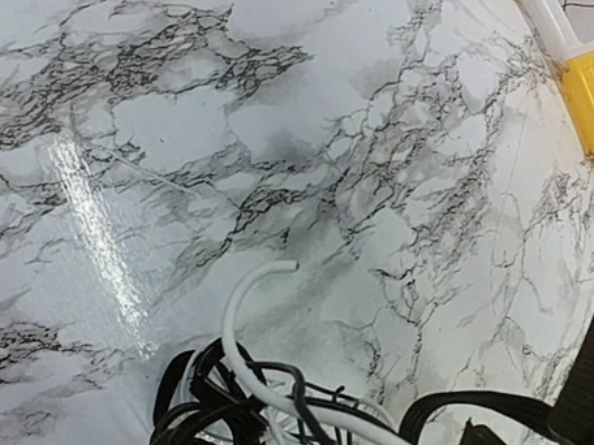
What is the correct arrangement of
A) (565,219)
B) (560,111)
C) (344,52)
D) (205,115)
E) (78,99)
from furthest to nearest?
1. (560,111)
2. (565,219)
3. (344,52)
4. (205,115)
5. (78,99)

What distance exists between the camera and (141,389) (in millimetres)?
170

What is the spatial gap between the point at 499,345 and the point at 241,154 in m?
0.219

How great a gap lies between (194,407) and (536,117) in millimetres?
389

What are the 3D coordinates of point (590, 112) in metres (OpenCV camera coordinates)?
(0.326, -0.124, 0.404)

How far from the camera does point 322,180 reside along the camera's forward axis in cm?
23.8

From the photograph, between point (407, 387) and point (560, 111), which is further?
point (560, 111)

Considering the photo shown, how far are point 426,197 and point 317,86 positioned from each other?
99 millimetres

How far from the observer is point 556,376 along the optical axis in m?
0.312

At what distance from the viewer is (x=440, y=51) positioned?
322 millimetres

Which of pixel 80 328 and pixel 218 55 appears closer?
pixel 80 328

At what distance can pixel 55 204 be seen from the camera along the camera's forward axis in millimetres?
170

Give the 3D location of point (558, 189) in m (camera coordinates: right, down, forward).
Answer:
(0.249, -0.032, 0.369)

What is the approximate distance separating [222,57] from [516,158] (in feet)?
0.847

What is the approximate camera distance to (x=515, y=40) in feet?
1.310

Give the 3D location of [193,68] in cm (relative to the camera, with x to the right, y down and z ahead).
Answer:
(-5.4, -8.0, 21.5)

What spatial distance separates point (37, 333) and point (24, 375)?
0.018 m

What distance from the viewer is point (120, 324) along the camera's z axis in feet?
0.567

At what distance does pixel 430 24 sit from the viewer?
32.5 cm

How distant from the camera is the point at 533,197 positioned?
34.2cm

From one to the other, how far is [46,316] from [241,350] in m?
0.088

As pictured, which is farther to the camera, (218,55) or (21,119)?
(218,55)

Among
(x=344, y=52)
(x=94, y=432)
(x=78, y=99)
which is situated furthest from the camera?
(x=344, y=52)
